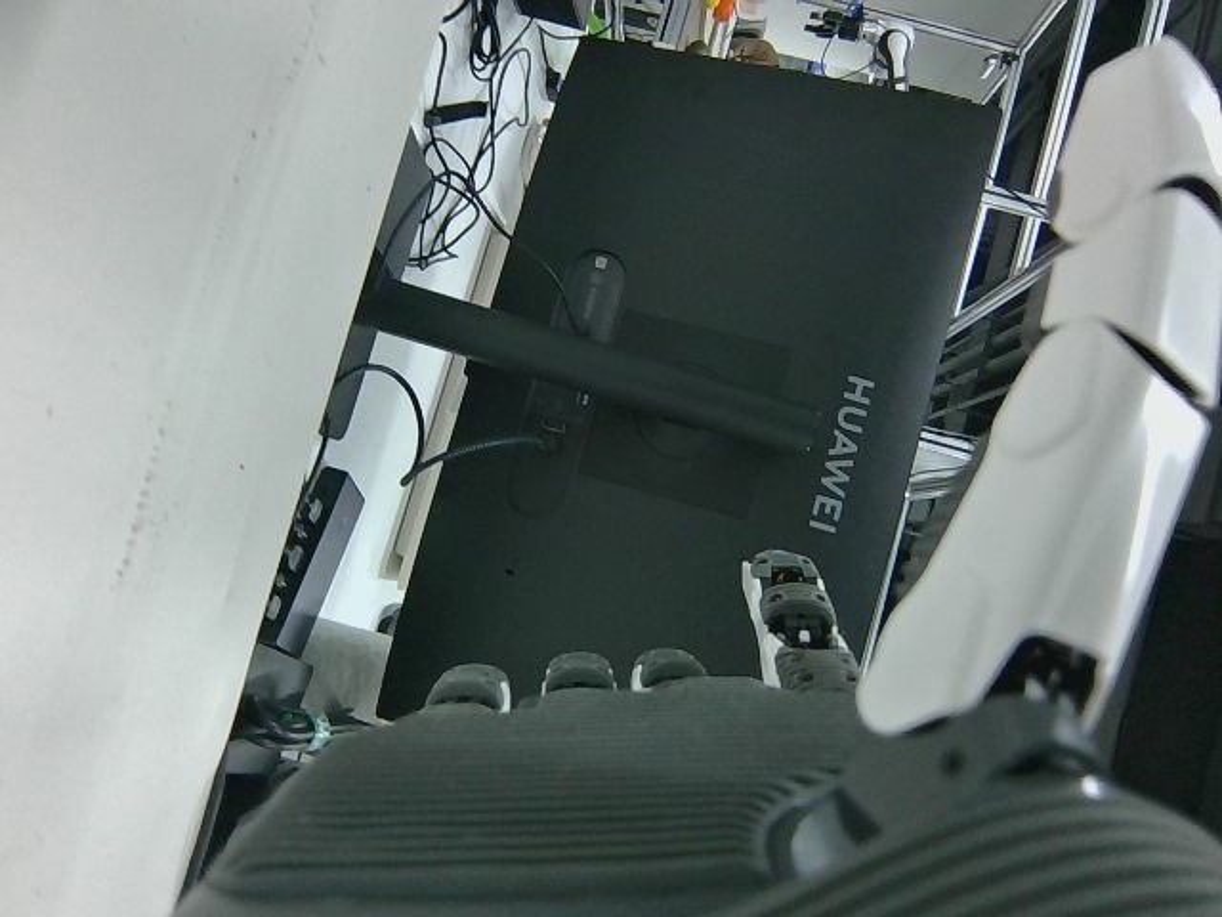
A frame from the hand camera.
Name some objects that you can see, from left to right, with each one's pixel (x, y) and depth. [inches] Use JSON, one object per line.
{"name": "black cable", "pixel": [281, 725], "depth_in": 22.2}
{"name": "black power strip", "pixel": [321, 528], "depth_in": 26.4}
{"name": "black cable", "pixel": [485, 41], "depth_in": 30.7}
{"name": "black computer monitor", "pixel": [797, 237], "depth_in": 24.3}

